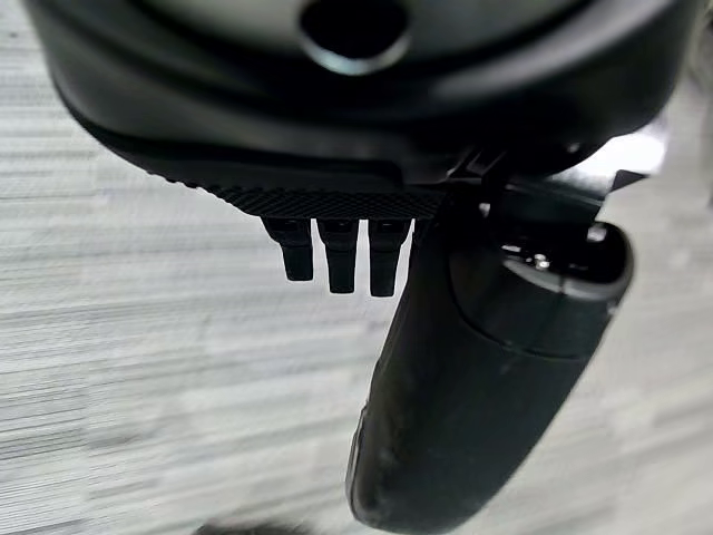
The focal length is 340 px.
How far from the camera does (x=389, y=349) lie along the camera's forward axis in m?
0.086

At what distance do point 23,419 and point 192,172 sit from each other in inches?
24.99

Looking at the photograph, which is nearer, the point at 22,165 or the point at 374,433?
the point at 374,433

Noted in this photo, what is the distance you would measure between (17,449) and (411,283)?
26.26 inches

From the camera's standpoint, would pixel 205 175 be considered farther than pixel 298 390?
No

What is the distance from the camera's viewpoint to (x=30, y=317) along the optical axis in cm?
46.7

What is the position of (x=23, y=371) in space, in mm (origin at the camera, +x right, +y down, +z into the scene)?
(-483, 128, 462)

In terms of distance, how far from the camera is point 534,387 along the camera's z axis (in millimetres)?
68

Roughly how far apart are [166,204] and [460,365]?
58.3 centimetres

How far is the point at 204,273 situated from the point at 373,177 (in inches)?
21.03

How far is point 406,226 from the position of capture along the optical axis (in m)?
0.130

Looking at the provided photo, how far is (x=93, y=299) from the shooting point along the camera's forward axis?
0.486 meters

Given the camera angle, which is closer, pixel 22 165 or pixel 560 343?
pixel 560 343

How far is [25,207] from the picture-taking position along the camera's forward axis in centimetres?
47.4

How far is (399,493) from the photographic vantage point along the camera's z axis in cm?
9.4

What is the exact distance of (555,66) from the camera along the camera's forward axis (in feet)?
0.149

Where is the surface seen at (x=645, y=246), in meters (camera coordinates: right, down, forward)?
(0.691, -0.083, 0.857)

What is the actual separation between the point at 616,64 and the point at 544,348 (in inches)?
1.77

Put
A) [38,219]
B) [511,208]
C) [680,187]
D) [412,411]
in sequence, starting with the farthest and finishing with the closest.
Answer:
[680,187] → [38,219] → [412,411] → [511,208]

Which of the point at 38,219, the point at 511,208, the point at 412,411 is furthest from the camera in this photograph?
the point at 38,219

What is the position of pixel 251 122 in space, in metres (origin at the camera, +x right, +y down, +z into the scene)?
(-0.018, -0.024, 0.051)

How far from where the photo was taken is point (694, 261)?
34.65 inches
